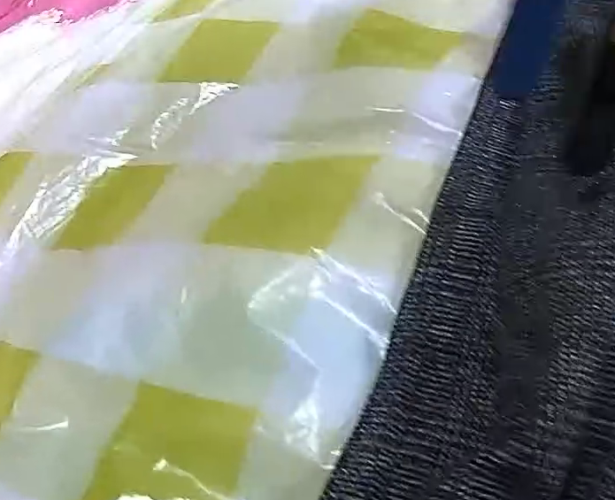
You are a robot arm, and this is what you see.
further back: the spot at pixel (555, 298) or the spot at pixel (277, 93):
spot at pixel (277, 93)
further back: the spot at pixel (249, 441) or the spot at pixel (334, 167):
spot at pixel (334, 167)
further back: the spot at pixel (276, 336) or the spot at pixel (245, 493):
spot at pixel (276, 336)
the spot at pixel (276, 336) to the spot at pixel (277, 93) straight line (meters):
0.146
